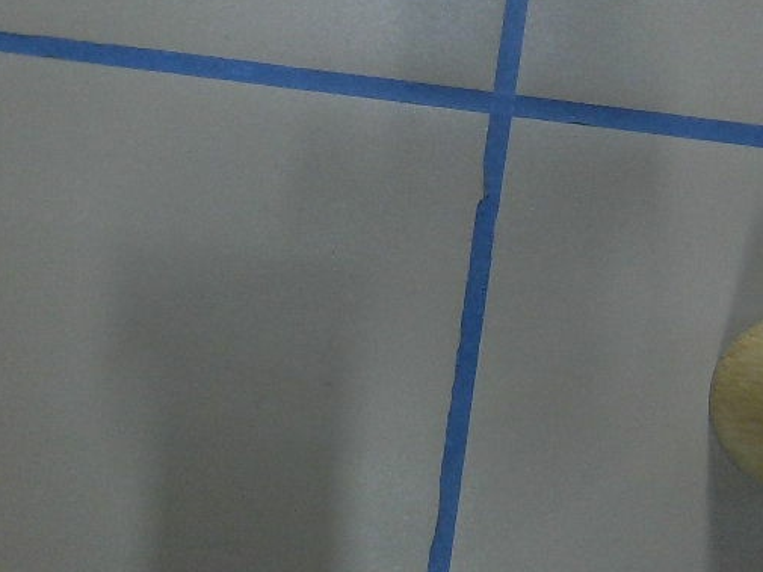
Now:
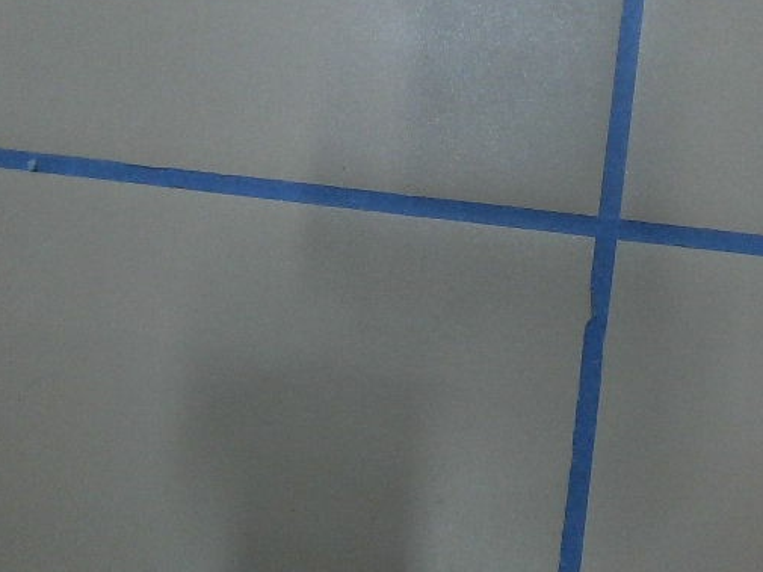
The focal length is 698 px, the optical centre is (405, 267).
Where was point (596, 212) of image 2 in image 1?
[491, 87]
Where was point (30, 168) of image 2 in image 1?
out of view
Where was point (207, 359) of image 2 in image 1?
[86, 239]
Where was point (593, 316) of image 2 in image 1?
[485, 195]
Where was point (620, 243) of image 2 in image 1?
[514, 120]
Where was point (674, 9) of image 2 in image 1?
out of view
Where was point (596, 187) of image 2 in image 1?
[492, 61]
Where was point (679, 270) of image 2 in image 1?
[574, 149]
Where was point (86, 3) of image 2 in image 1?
out of view
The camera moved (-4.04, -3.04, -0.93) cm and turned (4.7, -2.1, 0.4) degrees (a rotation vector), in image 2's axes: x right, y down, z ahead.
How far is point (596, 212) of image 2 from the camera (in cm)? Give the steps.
Match in image 1: (491, 87)
Lens distortion: small
Corrected for the turn = (491, 87) rotated by (-4.7, 2.1, -0.4) degrees = (514, 146)
Disparity in x = 514 - 596 = -82 px
Pixels from centre = 514 - 405 = 109 px
Depth = (focal length * move right - pixels from centre * move ahead) / disparity = (698 * (-4.04) - 109 * (-0.93)) / (-82) = (-2819.92 - (-101.37)) / (-82) = -2718.55 / (-82) = 33.2 cm
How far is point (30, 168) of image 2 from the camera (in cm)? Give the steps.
Match in image 1: out of view, so can't triangulate
Depth by eye ~ 35.5 cm
